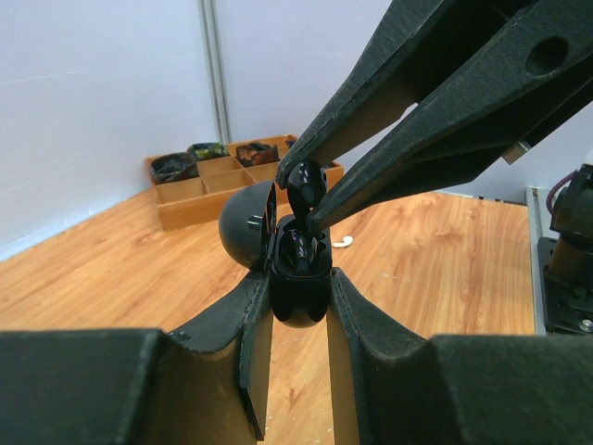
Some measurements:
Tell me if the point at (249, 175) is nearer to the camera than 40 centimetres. No.
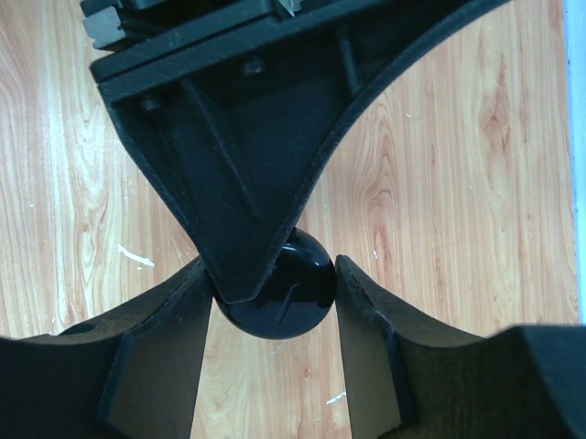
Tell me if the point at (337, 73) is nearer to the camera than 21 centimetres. Yes.
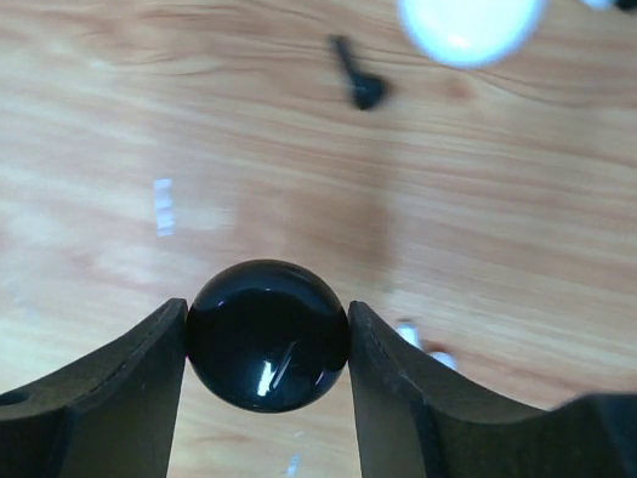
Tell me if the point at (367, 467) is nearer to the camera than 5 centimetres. No.
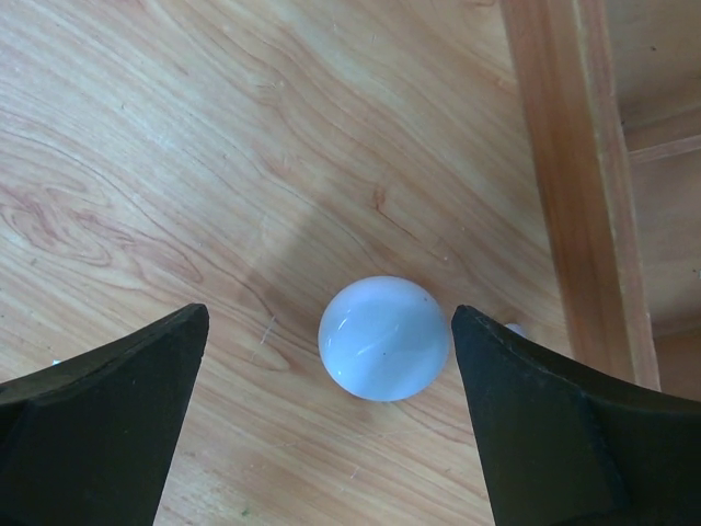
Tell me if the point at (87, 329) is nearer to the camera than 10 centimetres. No.
